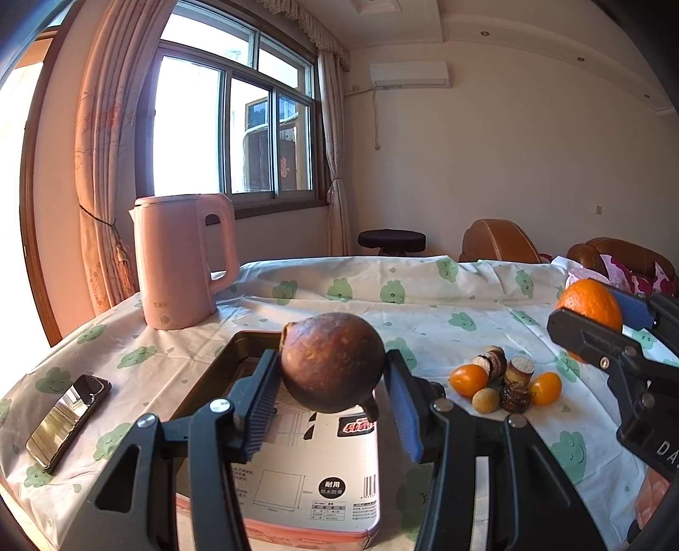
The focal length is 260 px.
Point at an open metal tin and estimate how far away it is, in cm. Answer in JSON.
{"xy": [238, 352], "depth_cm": 27.9}
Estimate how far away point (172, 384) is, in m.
0.242
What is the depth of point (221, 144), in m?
1.260
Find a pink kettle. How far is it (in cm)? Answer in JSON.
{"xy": [182, 257], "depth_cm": 35.6}
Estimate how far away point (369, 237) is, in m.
2.137
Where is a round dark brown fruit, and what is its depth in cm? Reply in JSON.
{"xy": [333, 368], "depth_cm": 9.7}
